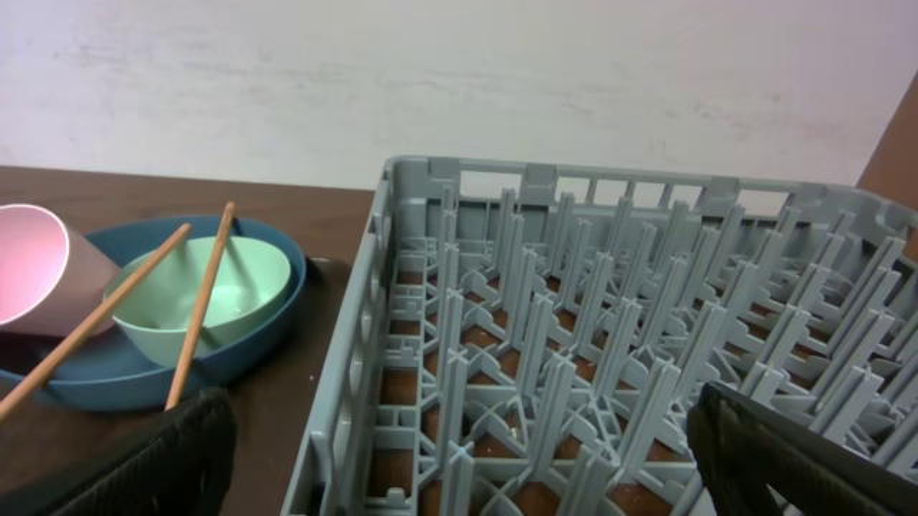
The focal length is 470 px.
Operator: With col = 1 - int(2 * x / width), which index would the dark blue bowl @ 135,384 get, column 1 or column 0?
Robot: Column 1.
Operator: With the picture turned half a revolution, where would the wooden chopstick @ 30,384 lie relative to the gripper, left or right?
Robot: Right.
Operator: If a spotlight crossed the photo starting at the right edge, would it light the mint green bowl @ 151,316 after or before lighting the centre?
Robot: After.
